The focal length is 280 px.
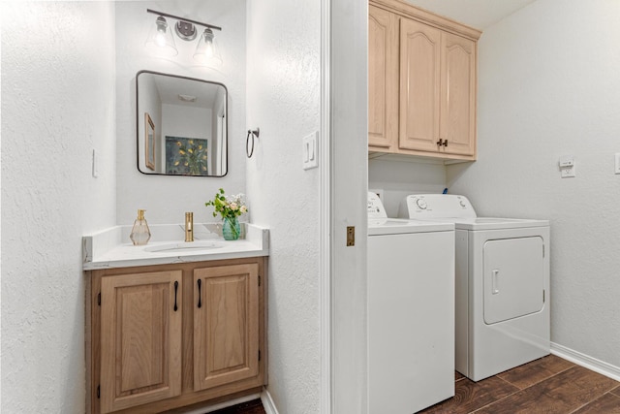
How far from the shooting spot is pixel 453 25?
2.32 meters

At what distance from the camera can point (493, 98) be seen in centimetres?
238

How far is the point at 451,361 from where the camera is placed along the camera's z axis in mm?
1511

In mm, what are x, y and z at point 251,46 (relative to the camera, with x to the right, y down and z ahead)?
(-394, -1082, 1882)

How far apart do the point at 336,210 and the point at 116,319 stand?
1.12m

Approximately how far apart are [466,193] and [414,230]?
152 cm

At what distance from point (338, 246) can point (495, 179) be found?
6.99 feet

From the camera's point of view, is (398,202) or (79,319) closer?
(79,319)

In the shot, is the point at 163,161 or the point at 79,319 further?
the point at 163,161

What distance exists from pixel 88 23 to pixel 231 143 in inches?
37.6

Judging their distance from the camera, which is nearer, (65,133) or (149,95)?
(65,133)

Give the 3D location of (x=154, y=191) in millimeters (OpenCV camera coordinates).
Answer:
(-1012, -101, 1820)

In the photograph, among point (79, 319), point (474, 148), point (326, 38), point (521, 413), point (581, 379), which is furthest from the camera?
point (474, 148)

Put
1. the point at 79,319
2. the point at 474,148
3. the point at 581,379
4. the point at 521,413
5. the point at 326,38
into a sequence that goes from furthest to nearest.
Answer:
the point at 474,148, the point at 581,379, the point at 521,413, the point at 79,319, the point at 326,38

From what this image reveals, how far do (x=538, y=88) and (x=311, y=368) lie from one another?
251cm

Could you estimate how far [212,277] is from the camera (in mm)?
1410

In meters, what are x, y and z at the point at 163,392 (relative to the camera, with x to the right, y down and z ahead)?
(-0.69, 0.88, 1.32)

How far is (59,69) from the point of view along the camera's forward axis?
0.91 meters

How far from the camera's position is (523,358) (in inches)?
73.4

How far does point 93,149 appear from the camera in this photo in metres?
1.27

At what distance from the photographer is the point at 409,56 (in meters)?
2.12

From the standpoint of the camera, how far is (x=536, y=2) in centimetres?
209

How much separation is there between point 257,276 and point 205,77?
55.1 inches
